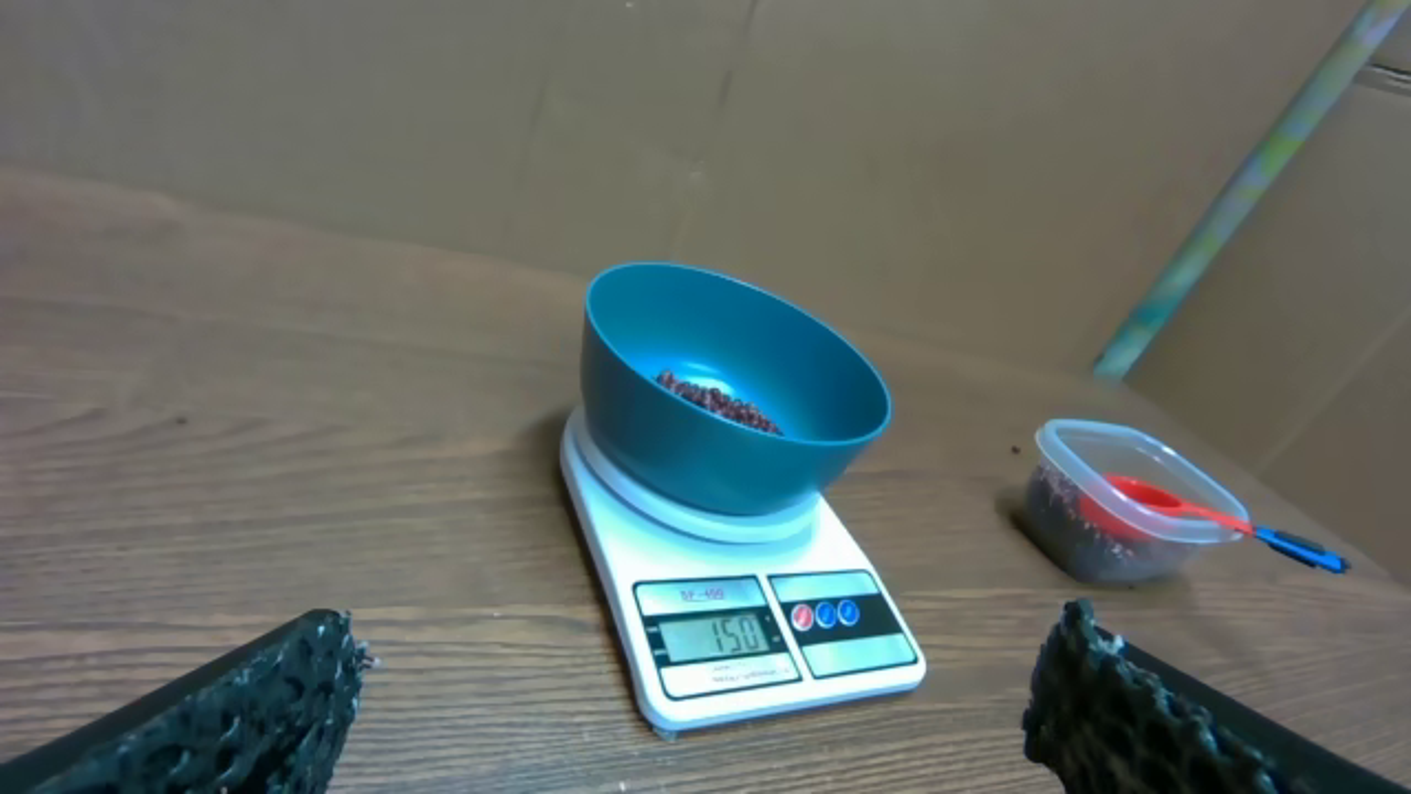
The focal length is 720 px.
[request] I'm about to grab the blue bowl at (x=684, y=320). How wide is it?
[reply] Around 135 millimetres across.
